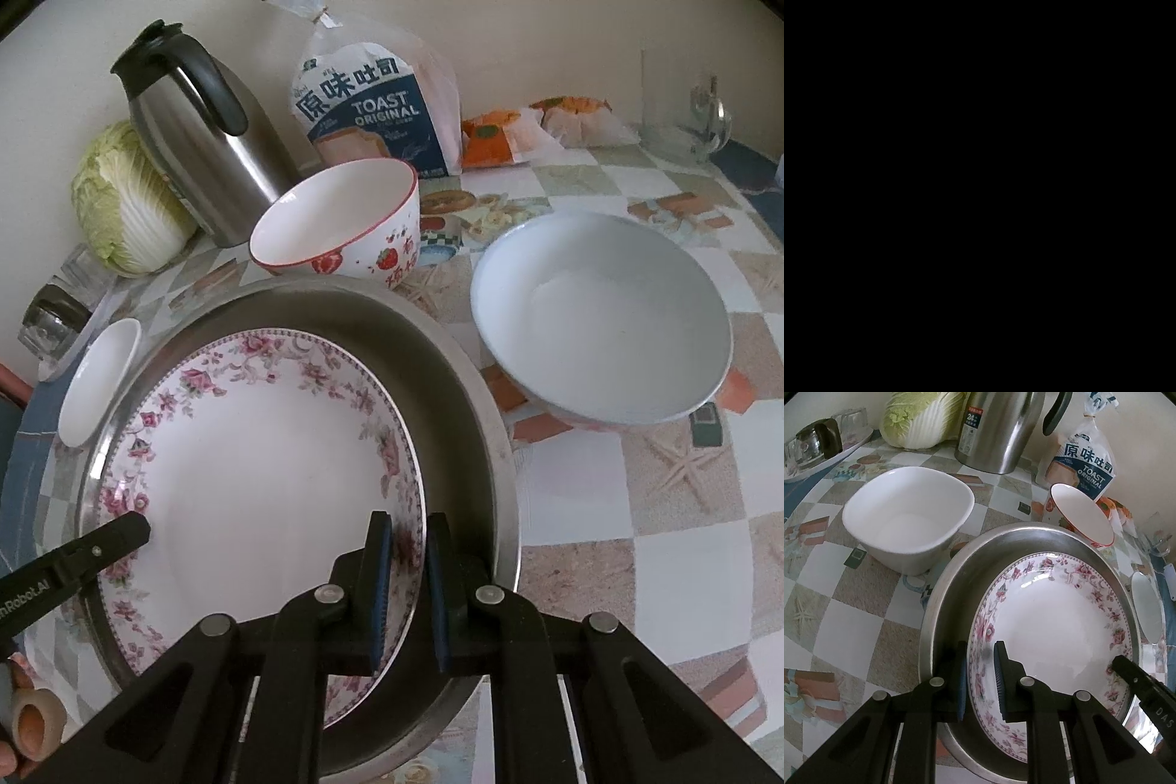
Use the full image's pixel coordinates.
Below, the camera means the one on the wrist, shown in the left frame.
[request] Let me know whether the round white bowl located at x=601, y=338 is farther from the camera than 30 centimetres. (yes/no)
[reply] no
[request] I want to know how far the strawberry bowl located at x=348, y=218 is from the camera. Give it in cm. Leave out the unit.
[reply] 25.5
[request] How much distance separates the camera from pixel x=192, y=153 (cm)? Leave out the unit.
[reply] 26.3
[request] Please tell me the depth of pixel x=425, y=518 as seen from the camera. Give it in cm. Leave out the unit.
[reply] 10.5
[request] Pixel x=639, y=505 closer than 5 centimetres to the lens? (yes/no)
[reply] no
